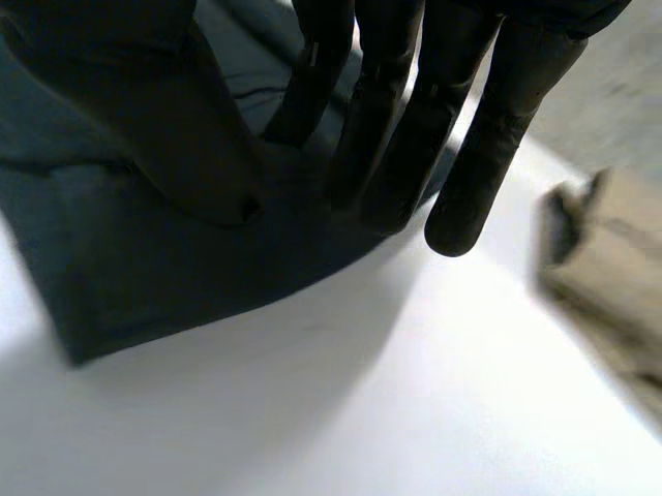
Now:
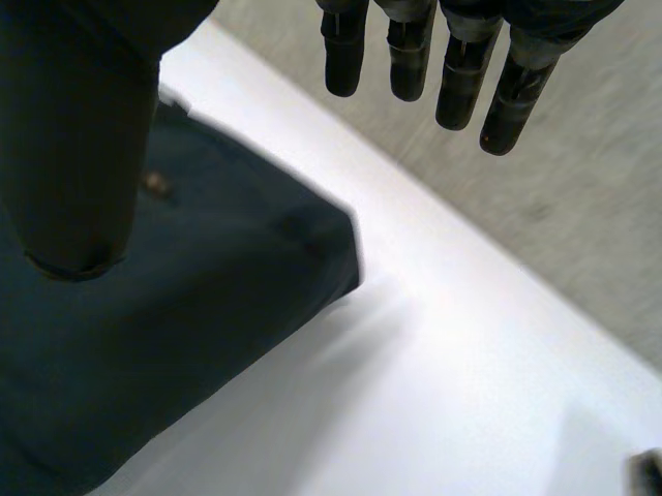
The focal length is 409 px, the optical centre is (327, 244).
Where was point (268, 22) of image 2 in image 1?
out of view
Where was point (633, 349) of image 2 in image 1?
[558, 153]
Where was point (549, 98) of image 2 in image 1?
out of view
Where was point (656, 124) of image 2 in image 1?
out of view
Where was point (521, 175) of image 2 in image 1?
out of view
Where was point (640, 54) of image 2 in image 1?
out of view
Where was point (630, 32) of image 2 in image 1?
out of view
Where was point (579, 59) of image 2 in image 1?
out of view
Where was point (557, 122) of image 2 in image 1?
out of view
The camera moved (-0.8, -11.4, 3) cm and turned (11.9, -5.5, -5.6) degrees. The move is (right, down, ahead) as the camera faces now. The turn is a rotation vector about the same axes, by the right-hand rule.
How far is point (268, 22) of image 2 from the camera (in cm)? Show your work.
Same point in image 1: out of view, so can't triangulate
Depth by eye: about 73.5 cm
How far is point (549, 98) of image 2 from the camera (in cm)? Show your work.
Same point in image 1: out of view, so can't triangulate
Depth by eye: about 52.1 cm
